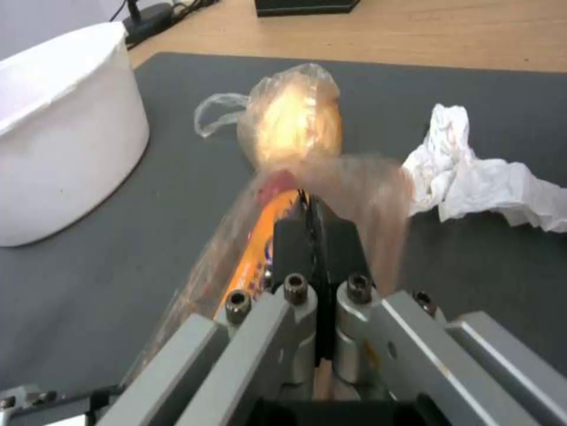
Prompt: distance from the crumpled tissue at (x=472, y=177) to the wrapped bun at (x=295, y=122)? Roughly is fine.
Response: approx. 12 centimeters

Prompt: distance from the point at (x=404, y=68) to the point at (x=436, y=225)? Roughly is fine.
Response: approx. 18 centimeters

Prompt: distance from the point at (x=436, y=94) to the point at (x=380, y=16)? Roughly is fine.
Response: approx. 21 centimeters

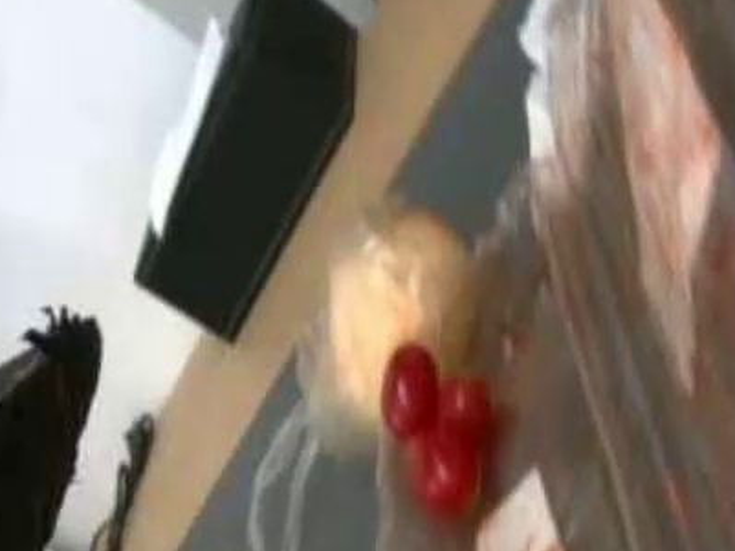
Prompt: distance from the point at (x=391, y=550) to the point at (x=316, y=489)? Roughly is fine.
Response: approx. 16 centimeters

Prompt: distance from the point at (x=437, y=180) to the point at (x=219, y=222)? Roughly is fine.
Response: approx. 31 centimeters

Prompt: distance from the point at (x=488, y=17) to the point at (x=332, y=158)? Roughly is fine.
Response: approx. 24 centimeters

